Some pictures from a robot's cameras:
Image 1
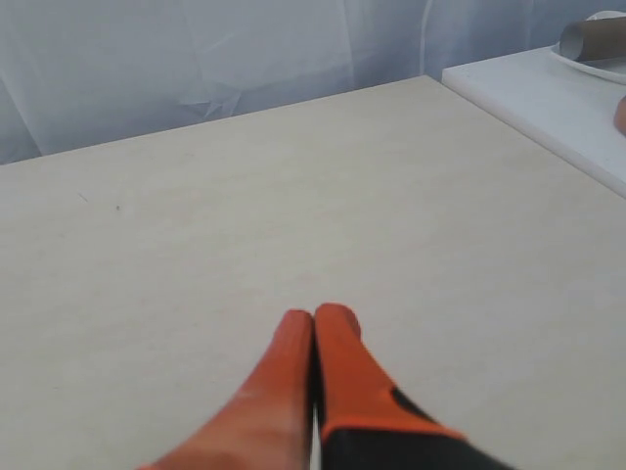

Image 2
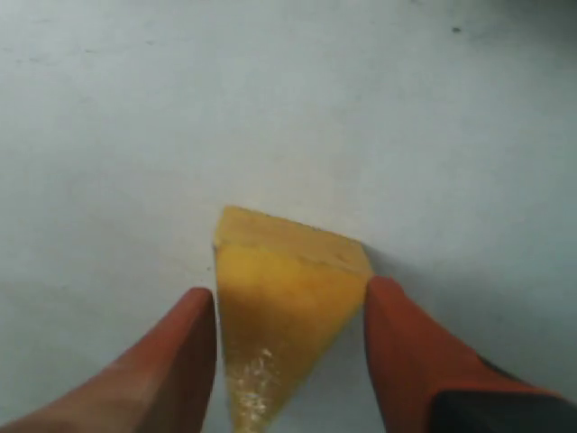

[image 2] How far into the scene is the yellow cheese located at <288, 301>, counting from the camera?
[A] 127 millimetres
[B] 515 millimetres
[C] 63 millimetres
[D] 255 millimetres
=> A
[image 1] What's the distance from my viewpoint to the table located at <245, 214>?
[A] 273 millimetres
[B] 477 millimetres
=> B
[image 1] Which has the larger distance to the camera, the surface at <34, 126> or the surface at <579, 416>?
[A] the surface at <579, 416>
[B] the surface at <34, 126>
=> B
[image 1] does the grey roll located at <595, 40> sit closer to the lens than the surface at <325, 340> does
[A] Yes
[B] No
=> B
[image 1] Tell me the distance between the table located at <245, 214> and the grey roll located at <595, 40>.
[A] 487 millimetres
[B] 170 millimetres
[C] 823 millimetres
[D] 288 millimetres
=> A
